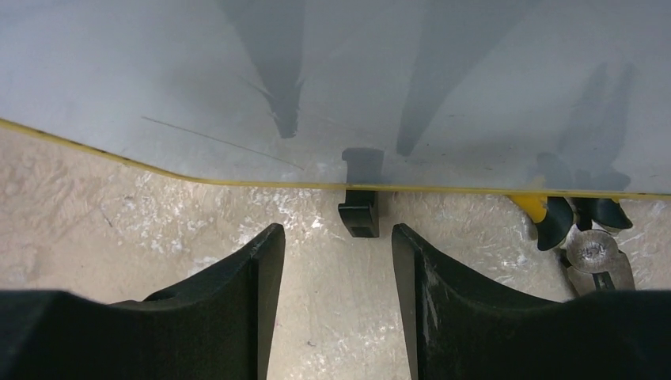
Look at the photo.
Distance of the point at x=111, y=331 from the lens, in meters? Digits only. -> 0.041
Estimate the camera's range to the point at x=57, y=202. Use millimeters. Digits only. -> 221
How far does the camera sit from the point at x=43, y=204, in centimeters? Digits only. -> 22.4
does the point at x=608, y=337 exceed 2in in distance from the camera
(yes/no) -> no
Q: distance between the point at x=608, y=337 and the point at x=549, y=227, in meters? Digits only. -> 0.125
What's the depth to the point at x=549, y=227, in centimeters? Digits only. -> 14.2
